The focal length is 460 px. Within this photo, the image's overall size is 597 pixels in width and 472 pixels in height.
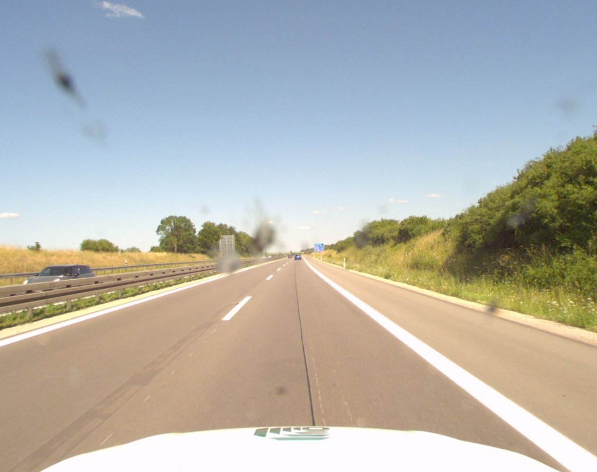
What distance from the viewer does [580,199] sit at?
1495cm

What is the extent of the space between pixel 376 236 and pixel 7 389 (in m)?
63.2

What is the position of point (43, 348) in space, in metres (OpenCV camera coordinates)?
(-4.36, 1.90, 7.69)

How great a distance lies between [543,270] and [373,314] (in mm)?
7329

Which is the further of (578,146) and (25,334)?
(578,146)

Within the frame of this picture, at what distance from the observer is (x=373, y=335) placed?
863 centimetres

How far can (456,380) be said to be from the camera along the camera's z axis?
5.52m

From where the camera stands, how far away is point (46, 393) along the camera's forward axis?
16.5 ft

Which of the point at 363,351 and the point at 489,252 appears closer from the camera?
the point at 363,351

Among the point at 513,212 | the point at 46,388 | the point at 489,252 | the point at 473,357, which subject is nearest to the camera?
the point at 46,388

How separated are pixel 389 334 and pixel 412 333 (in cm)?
46

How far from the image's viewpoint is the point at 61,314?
40.4 feet

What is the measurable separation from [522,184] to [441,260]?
851cm

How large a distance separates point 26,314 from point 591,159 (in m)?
17.4

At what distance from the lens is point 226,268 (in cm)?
4535

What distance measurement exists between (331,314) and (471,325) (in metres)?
3.53

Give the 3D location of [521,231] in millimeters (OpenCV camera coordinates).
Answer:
(8514, -124, 18015)

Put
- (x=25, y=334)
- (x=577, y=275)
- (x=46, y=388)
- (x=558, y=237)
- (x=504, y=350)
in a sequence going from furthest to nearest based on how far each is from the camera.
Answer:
(x=558, y=237)
(x=577, y=275)
(x=25, y=334)
(x=504, y=350)
(x=46, y=388)

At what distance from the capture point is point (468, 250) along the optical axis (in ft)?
83.6

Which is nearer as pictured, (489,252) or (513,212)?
(513,212)

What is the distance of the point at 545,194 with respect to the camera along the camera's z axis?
17.3 m

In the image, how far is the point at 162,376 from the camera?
18.9 feet

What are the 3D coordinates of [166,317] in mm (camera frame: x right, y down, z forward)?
(-3363, 2037, 11525)
